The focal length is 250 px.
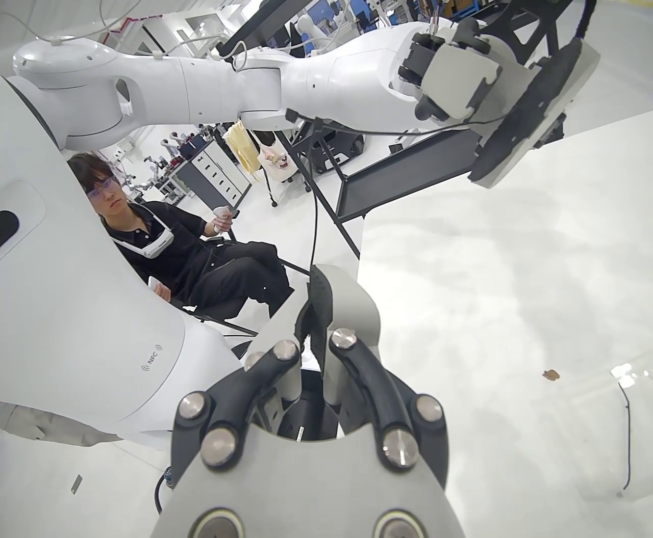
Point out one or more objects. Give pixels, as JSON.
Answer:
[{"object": "tie", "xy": [314, 204]}]

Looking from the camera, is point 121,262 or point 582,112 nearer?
point 121,262

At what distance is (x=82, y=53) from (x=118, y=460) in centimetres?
162.1

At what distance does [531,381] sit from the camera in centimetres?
24.7

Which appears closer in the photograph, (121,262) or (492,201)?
(121,262)

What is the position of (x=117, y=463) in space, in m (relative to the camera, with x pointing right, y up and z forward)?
(-0.965, -0.949, 1.134)

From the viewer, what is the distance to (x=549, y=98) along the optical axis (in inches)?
3.99

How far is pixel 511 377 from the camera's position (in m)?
0.259

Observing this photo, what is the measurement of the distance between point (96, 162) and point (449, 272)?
1012mm

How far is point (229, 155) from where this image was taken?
2139 millimetres

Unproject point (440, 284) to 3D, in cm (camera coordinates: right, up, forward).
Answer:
(17.8, -2.8, 36.6)

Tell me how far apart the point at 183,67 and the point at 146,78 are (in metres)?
0.051

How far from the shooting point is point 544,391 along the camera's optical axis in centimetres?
23.7

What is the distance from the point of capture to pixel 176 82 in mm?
331

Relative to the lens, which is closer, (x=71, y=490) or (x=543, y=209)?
(x=543, y=209)

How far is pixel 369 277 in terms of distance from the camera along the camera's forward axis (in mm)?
446

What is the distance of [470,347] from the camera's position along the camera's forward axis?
297mm

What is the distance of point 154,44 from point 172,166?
2626 millimetres
